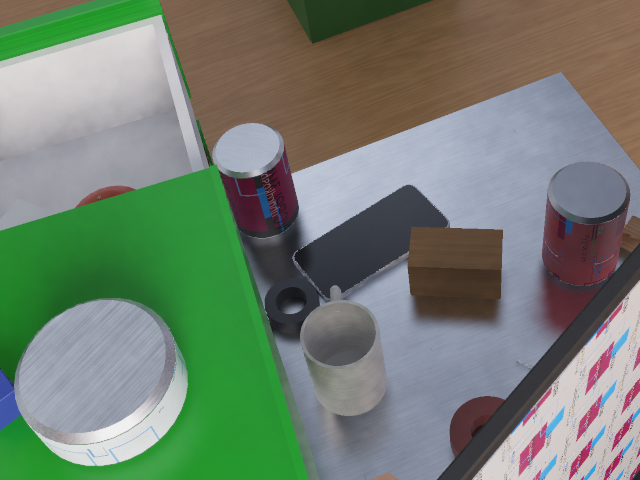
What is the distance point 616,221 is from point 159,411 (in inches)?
21.17

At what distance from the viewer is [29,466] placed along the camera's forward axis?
1.653 ft

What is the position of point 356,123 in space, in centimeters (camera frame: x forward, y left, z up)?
(204.3, -7.7, 24.6)

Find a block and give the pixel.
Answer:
[455,262]

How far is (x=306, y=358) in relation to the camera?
85.7 cm

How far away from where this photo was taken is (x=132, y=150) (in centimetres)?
79.6

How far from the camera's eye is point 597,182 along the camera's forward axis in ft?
2.94

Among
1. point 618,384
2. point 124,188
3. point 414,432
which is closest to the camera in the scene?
point 618,384

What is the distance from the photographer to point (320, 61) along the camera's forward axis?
2169 millimetres

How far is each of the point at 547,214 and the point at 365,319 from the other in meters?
0.20

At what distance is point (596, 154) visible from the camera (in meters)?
1.05

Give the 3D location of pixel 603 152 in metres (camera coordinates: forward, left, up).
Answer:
(1.055, -0.309, 0.095)

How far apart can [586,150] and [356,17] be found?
1.22m

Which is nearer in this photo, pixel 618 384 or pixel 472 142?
pixel 618 384

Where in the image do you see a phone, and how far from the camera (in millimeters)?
(367,242), 1015 millimeters

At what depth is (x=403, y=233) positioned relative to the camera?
101.6cm

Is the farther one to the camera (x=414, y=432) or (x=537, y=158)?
(x=537, y=158)

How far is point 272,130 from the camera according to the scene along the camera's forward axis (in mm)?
988

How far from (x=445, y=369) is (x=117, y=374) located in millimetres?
493
